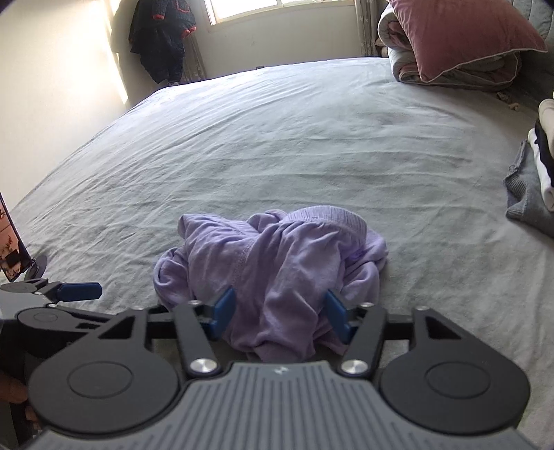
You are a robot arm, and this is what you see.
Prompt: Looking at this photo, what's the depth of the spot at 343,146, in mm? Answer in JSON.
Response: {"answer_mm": 397}

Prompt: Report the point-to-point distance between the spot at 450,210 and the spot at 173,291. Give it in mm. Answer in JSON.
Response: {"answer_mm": 300}

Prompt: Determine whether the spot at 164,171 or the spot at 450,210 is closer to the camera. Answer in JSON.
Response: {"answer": "spot at 450,210"}

